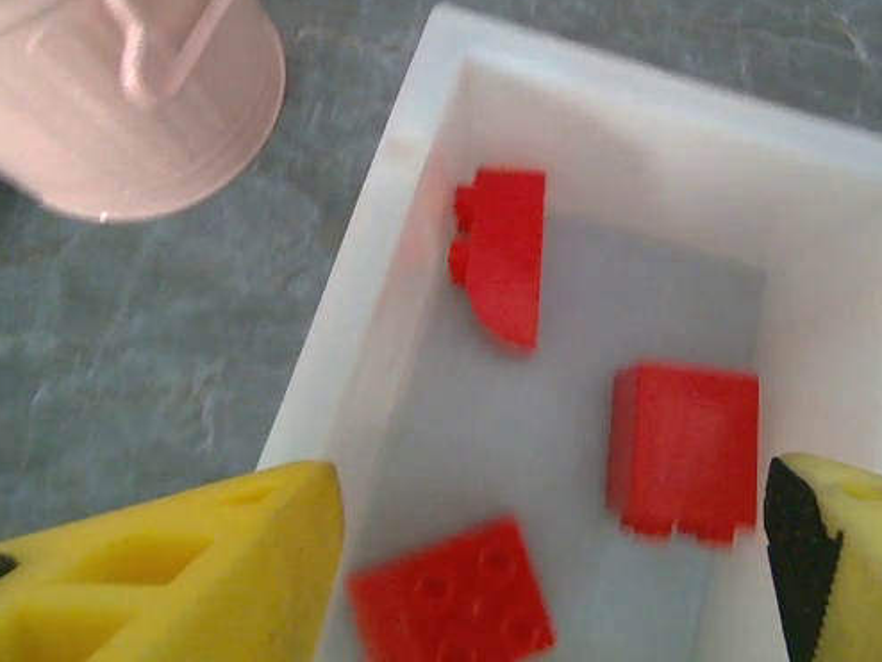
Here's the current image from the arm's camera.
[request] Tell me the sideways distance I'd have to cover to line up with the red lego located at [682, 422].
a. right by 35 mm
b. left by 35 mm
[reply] a
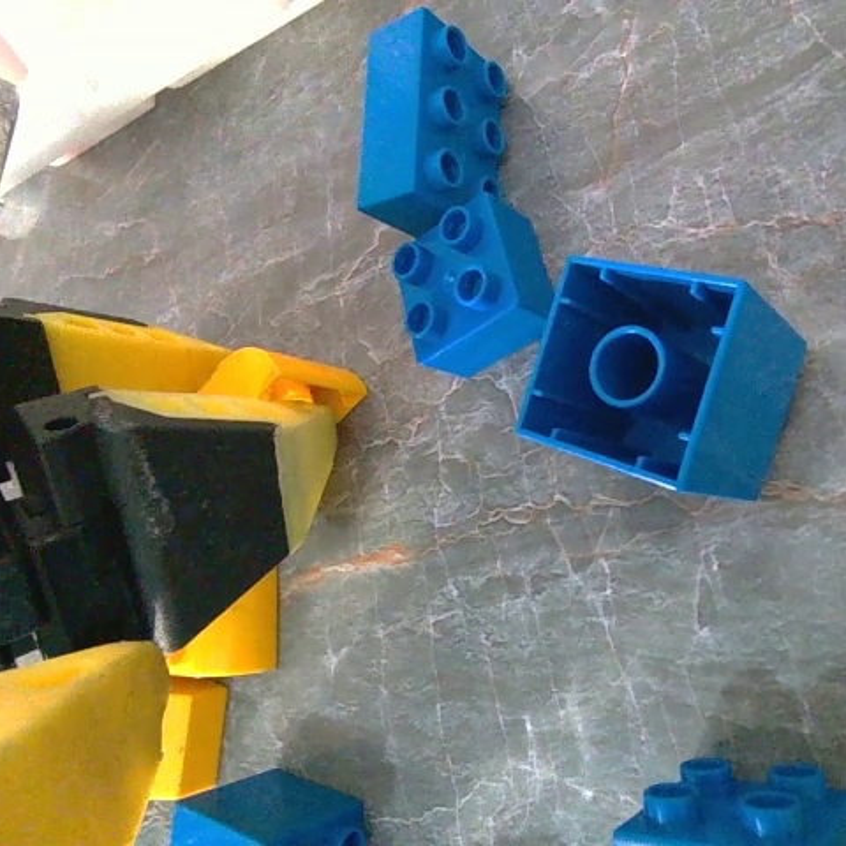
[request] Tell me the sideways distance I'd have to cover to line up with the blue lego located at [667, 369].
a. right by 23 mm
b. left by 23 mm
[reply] a
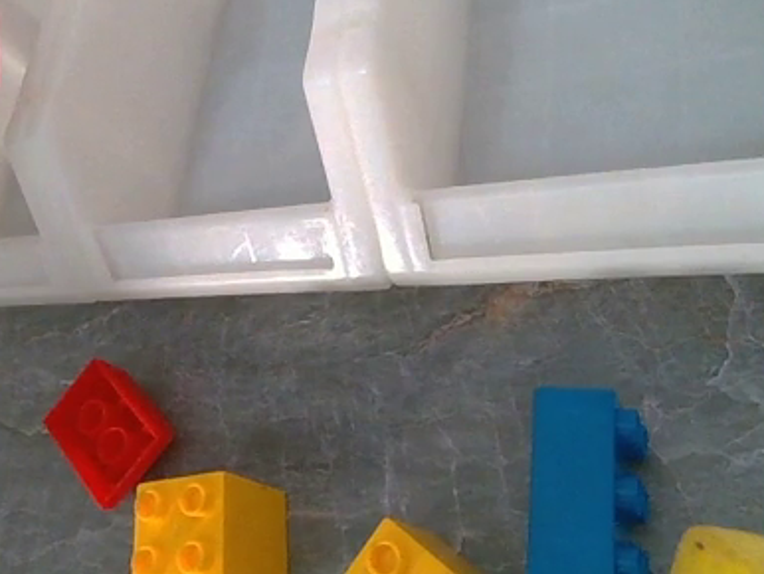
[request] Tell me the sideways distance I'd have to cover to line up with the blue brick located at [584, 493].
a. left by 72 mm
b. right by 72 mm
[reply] b
